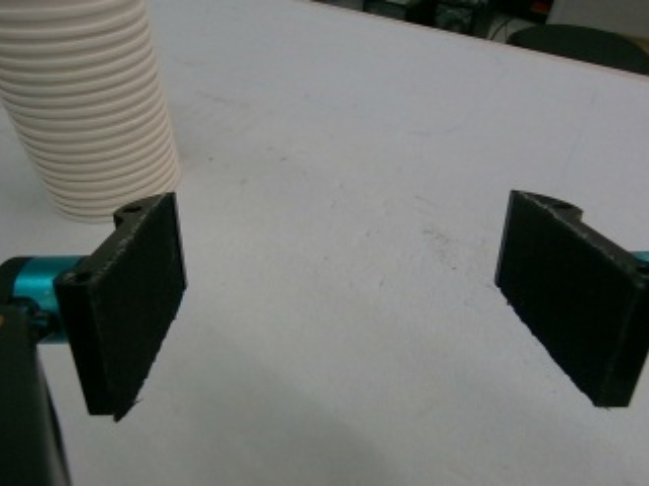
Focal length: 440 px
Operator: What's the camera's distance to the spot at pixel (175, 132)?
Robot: Approximately 28.4 cm.
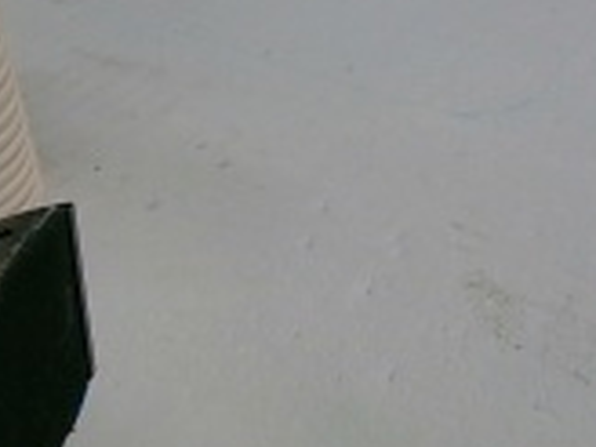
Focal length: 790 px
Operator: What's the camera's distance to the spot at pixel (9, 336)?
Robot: Approximately 8.7 cm.
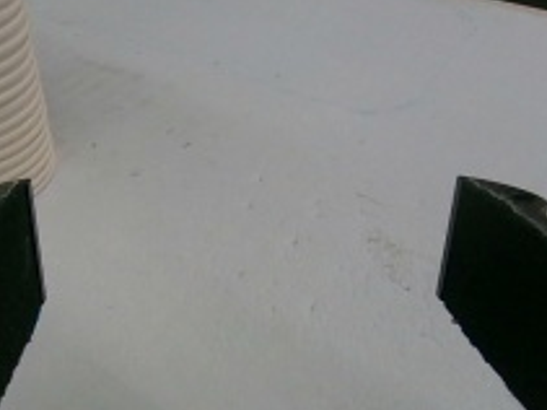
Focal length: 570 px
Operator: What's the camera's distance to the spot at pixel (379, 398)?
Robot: Approximately 17.5 cm.
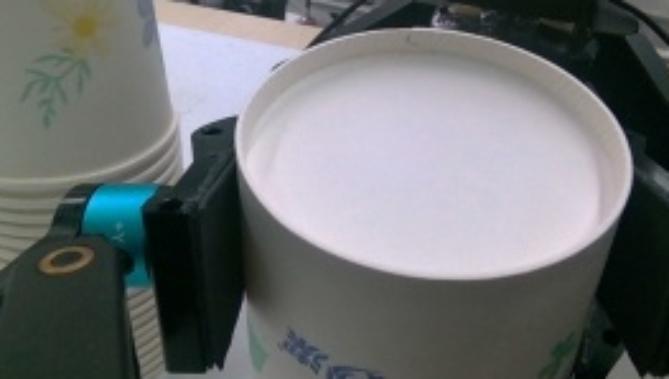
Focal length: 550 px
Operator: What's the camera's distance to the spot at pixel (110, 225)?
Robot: Approximately 8.3 cm.
